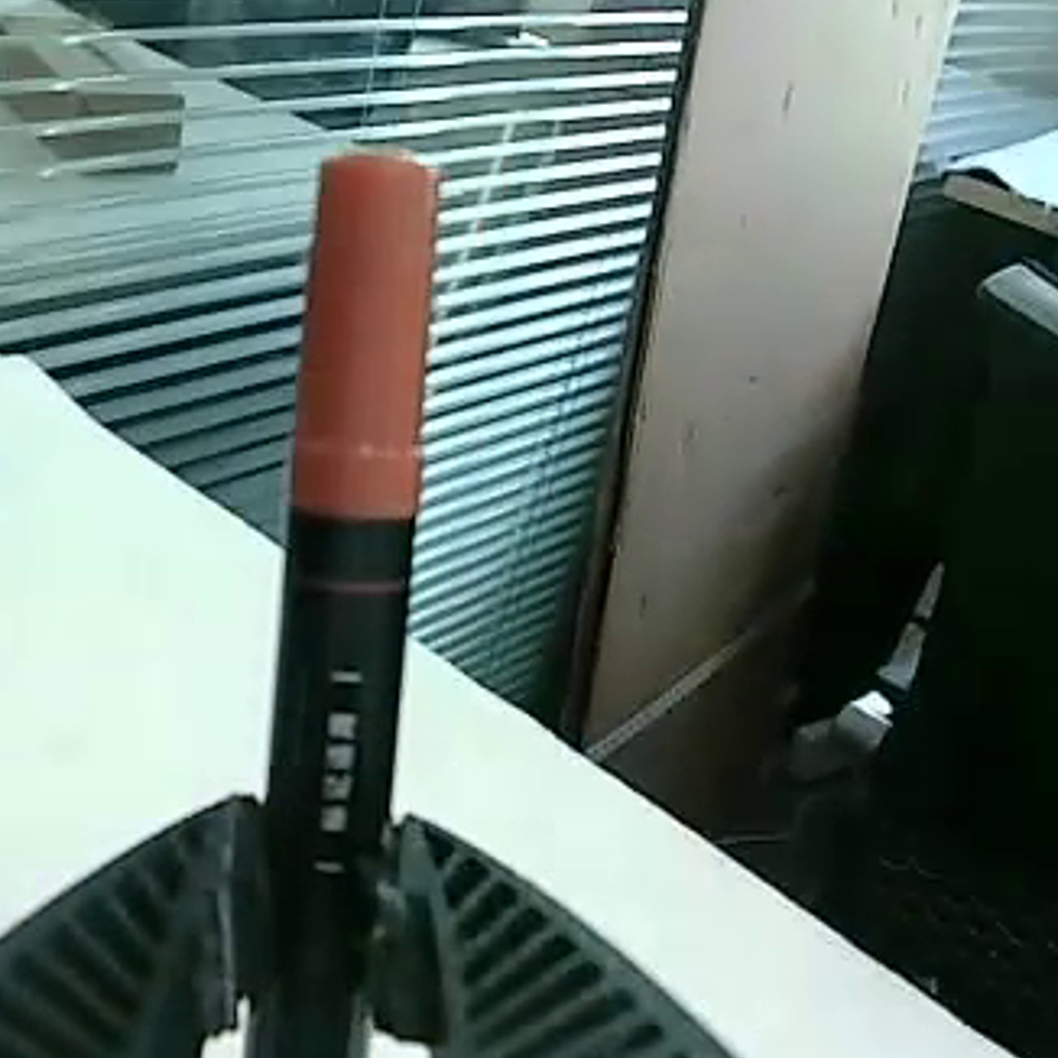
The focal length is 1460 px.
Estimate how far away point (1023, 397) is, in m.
0.57
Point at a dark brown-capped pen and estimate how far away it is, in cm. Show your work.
Position in the image: (371, 251)
Edge pixels: (353, 518), (376, 152)
Apparent span = √((376 − 353)² + (518 − 152)²) = 367 px
Real span ≈ 3.2 cm
Distance from the camera = focal length × real span ÷ apparent span = 1460 × 3.2 ÷ 367 = 12.7 cm
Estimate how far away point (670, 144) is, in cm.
101.6
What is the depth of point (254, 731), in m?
0.54
